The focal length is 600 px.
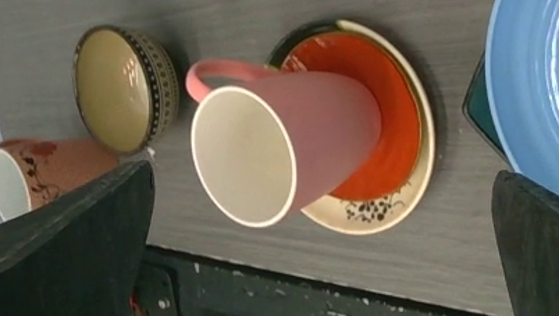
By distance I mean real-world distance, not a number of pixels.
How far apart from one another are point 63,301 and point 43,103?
66.4cm

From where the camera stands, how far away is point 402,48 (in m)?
0.386

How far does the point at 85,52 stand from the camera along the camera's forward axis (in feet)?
1.726

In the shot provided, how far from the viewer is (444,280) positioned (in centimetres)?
41.2

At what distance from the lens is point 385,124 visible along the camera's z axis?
389 millimetres

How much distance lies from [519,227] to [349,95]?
0.836ft

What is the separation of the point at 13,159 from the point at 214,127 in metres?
0.291

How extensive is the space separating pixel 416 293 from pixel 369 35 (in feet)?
0.611

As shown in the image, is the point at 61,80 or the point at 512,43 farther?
the point at 61,80

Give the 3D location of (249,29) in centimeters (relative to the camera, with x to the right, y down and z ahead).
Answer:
(-2.3, -10.1, 47.2)

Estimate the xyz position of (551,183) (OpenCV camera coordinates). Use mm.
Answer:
(143, 13, 306)

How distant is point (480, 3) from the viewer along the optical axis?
34.2cm

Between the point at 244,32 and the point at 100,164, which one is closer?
the point at 244,32

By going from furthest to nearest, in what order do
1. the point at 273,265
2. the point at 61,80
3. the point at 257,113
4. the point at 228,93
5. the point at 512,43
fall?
the point at 61,80 → the point at 273,265 → the point at 257,113 → the point at 228,93 → the point at 512,43

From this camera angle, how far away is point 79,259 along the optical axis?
11.2 centimetres

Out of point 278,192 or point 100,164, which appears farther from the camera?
point 100,164

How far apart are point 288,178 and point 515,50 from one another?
5.94 inches

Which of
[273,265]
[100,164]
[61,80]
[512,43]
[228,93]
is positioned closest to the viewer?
[512,43]

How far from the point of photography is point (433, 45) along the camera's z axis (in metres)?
0.370

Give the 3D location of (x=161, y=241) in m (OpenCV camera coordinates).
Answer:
(-0.117, 0.083, 0.629)

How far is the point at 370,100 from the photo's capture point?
1.266 feet

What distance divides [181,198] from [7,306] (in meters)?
0.504

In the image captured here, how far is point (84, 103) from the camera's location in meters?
0.548
